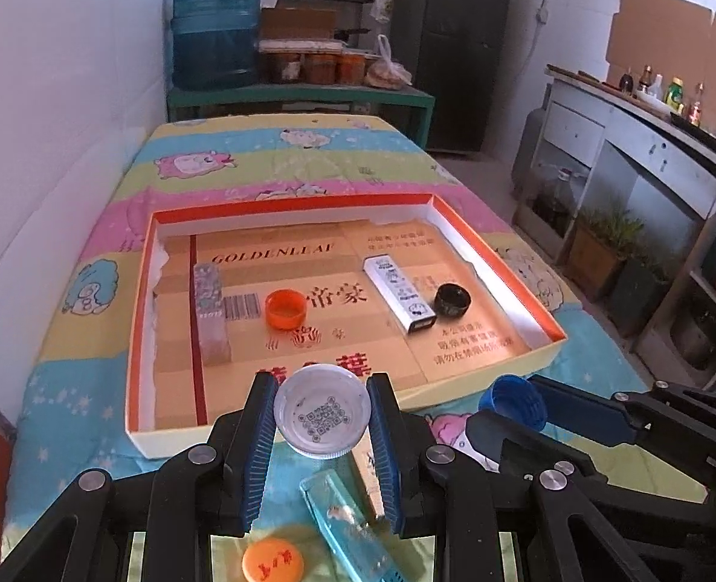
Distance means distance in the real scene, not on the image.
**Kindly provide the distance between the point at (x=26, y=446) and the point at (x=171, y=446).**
11.1 centimeters

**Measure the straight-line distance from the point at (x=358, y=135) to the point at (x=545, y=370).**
54.5 centimeters

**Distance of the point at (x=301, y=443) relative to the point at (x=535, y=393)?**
10.1 centimeters

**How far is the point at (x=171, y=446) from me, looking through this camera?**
16.7 centimeters

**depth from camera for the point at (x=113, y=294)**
26.4 centimeters

